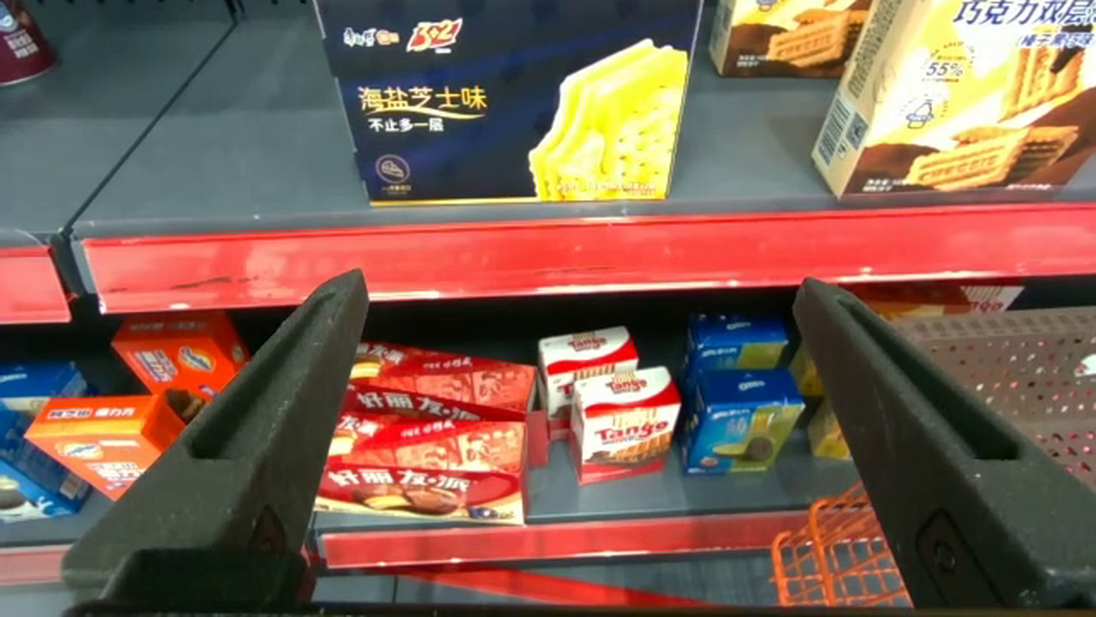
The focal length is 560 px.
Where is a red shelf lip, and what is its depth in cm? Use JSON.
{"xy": [690, 251], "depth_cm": 33.3}
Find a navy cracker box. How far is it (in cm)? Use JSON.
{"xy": [516, 95], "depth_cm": 26.7}
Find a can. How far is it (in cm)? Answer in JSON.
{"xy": [28, 59], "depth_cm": 41.1}
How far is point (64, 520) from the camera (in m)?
0.599
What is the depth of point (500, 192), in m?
0.308
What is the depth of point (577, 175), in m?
0.305
